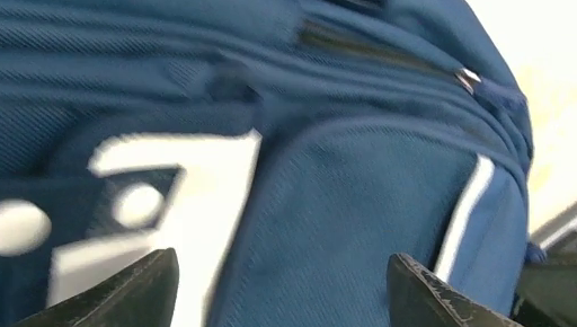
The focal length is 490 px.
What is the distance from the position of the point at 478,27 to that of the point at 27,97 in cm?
18.7

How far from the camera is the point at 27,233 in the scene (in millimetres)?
122

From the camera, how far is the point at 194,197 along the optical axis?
0.511ft

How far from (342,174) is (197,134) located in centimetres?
6.5

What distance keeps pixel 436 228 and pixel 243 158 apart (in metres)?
0.110

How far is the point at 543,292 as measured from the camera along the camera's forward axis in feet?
0.821

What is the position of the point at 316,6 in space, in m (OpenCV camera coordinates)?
(0.009, -0.053, 0.165)

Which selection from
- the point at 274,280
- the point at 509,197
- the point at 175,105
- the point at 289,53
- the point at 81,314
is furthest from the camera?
the point at 509,197

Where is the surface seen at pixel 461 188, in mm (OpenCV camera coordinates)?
(78, 12, 217)

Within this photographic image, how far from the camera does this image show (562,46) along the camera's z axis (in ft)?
1.163

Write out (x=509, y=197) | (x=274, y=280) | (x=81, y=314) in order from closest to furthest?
(x=81, y=314) < (x=274, y=280) < (x=509, y=197)

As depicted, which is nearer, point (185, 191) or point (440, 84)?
point (185, 191)

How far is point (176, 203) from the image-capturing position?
0.499 feet

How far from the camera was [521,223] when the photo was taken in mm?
244

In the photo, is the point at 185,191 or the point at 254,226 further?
the point at 254,226

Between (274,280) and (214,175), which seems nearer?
(214,175)

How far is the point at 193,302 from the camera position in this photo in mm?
178

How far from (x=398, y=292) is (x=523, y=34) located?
0.846ft

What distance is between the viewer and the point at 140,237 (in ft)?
0.485

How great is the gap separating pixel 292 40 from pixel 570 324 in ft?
0.685

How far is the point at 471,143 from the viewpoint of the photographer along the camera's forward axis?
20.9 centimetres

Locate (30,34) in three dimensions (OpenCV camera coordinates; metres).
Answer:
(-0.059, -0.030, 0.114)

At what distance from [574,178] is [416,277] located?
1.388 ft
